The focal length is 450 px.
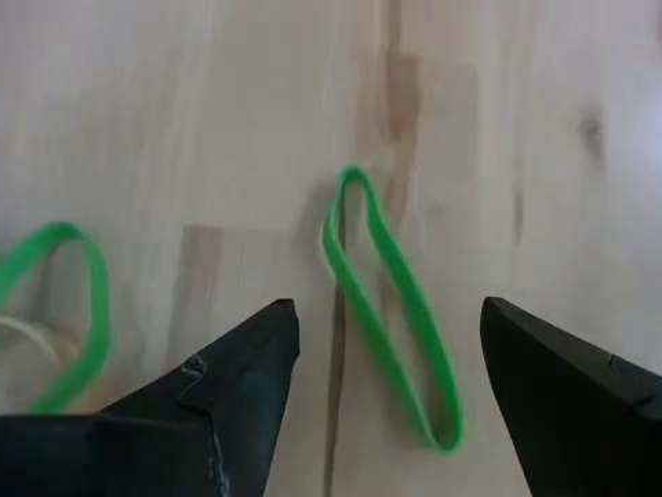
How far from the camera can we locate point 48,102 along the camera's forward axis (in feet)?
0.433

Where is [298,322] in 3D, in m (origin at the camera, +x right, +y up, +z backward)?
(-0.009, -0.020, -0.124)

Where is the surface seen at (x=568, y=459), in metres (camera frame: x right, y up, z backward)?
(0.039, -0.034, -0.071)

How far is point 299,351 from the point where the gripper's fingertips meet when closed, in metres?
0.029

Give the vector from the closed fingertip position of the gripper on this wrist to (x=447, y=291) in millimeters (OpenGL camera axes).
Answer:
(17, 5, -21)

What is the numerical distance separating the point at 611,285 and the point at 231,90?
0.131 metres

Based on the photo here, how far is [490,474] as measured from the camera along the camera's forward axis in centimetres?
11.9

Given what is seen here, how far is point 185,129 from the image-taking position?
0.438ft

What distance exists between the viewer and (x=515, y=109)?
0.474 feet

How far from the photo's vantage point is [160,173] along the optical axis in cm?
13.0

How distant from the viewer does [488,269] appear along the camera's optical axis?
13.2 cm

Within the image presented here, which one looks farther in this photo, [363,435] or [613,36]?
[613,36]

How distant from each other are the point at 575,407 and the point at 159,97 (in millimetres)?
131

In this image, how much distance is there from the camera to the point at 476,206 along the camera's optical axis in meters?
0.136

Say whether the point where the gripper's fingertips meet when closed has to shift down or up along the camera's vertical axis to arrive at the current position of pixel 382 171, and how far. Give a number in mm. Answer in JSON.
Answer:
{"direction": "up", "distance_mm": 41}

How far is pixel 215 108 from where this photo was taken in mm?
136

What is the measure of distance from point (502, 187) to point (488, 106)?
0.091 feet

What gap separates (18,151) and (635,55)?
0.202 metres

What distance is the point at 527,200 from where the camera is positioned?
0.452ft

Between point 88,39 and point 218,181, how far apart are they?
5.9 cm

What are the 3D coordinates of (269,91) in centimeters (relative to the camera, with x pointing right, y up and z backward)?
(-1.9, 4.8, -13.8)

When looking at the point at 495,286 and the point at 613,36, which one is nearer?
the point at 495,286

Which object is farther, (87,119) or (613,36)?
(613,36)

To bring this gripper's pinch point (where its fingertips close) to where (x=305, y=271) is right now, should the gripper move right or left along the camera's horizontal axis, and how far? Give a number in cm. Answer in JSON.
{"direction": "left", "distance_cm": 2.4}

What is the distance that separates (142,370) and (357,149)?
8.5 cm
